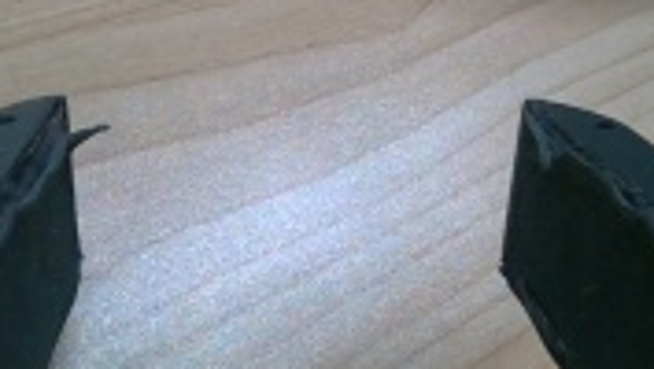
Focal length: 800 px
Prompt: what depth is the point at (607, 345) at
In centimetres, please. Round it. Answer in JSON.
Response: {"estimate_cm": 8}

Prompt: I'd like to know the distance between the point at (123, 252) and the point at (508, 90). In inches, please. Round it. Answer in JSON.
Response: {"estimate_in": 3}

